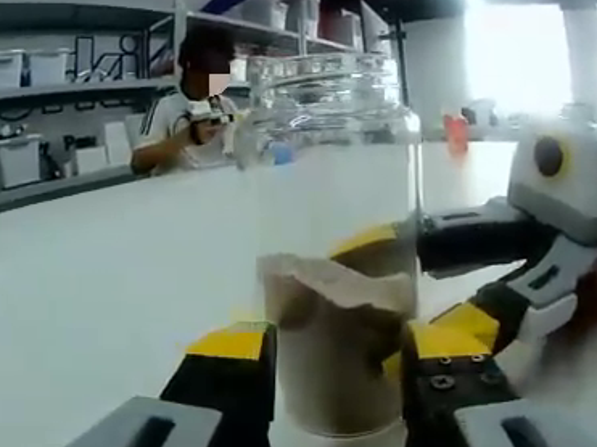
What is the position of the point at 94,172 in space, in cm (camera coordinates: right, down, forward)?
(-126.9, -25.2, 180.8)

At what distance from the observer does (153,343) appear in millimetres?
230

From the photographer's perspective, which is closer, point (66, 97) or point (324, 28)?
point (66, 97)

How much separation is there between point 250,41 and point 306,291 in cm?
364.2

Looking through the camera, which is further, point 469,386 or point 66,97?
point 66,97

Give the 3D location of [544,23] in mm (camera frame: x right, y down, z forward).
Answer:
(3370, -2697, 3173)

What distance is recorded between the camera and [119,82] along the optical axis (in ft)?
6.05

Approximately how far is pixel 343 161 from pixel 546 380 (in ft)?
0.56

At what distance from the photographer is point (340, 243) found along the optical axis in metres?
0.10

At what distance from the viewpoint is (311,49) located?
11.775ft

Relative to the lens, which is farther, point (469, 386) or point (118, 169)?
point (118, 169)

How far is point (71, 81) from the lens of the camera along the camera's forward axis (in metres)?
2.02

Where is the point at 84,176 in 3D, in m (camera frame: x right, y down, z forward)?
(-1.290, -0.221, 1.730)

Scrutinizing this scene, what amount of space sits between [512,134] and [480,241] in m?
2.85

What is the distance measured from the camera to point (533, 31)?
3.33 meters

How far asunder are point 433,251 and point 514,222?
54 millimetres

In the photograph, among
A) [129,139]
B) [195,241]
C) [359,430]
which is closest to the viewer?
[359,430]

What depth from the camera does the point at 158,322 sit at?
259mm

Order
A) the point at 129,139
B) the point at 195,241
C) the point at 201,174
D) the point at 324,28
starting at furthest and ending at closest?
1. the point at 324,28
2. the point at 129,139
3. the point at 201,174
4. the point at 195,241

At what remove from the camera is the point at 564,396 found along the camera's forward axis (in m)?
0.12

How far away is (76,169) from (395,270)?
227.1cm

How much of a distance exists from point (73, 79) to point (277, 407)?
279.9cm

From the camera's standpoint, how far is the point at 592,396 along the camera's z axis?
11.2 cm
